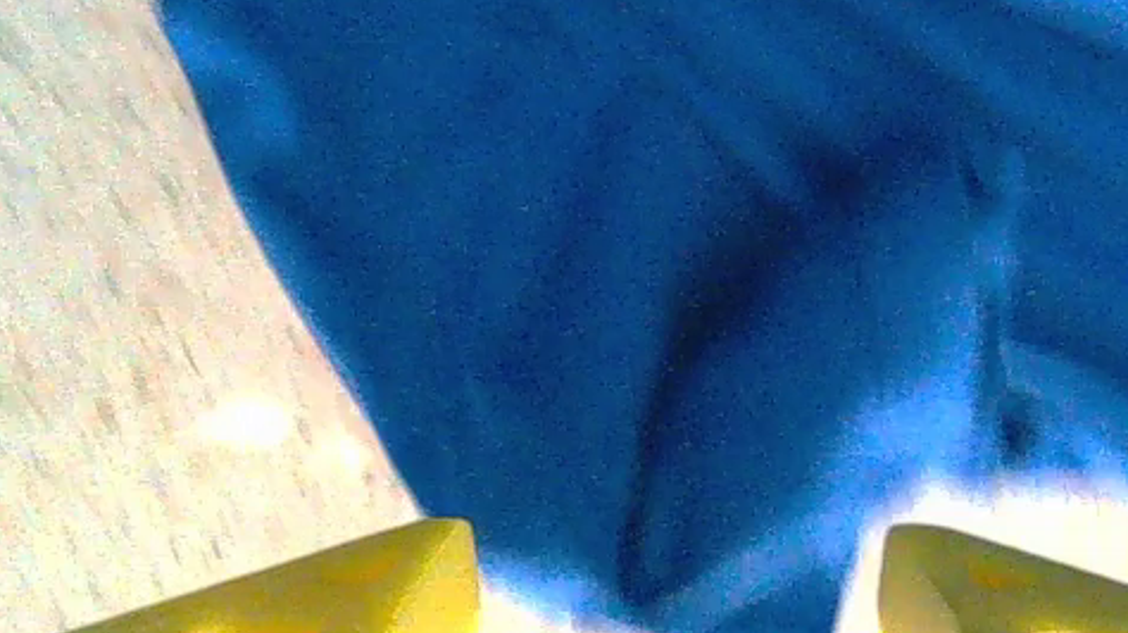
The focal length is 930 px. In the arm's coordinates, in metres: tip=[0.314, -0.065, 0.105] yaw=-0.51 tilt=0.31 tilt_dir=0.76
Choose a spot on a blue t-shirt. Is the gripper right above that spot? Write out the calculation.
Blue t-shirt: at (855, 89)
Going straight down, the gripper lands at: (636, 326)
Gap right in the picture ≈ 0.042 m
Gap up in the picture ≈ 0.045 m
Picture right, in the arm's axes = (cos(yaw), sin(yaw)) = (cos(-0.51), sin(-0.51)) = (0.873, -0.488)
Picture up, in the arm's axes = (-sin(yaw), cos(yaw)) = (0.488, 0.873)
Move = gap right · picture right + gap up · picture up = 0.042 · (0.873, -0.488) + 0.045 · (0.488, 0.873) = (0.059, 0.019) m
Goal = tip + move = (0.314, -0.065) + (0.059, 0.019) = (0.373, -0.046) m
Length of the move = √(0.059² + 0.019²) = 0.062 m
Lined up (within 0.02 m)? 0.062 ≥ 0.02, so no
